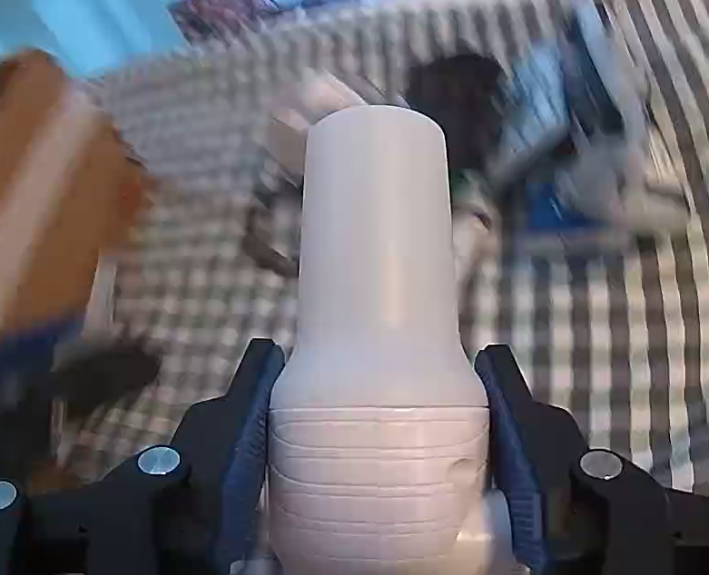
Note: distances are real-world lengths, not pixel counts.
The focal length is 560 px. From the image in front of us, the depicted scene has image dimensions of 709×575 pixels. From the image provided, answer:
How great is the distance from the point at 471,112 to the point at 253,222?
0.508 ft

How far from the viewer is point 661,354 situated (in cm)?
22.7

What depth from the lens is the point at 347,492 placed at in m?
0.084

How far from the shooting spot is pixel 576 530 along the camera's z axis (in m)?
0.069

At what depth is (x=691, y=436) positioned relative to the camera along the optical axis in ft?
0.655

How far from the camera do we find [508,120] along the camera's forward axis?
0.281 m

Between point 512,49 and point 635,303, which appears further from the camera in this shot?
point 512,49

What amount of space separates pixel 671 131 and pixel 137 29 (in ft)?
4.367

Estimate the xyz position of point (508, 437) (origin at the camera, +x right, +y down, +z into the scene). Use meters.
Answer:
(0.025, 0.025, 0.089)

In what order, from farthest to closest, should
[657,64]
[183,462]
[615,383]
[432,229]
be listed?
[657,64] > [615,383] > [432,229] > [183,462]

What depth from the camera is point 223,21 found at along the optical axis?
1518 millimetres

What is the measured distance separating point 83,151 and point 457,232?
24.6 cm

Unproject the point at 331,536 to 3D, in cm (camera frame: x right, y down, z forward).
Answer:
(-0.4, 4.0, 8.4)

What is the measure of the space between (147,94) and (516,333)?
382 mm

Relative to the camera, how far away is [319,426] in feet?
0.287

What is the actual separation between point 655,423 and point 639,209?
9.7 centimetres

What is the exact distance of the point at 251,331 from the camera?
317 mm

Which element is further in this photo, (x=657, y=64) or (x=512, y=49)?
(x=512, y=49)

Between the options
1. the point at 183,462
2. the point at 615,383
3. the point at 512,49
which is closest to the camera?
the point at 183,462

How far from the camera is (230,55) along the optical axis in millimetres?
427

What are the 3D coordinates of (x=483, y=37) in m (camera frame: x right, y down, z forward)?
(0.089, -0.170, 0.350)

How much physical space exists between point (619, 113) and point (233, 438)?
0.201 m
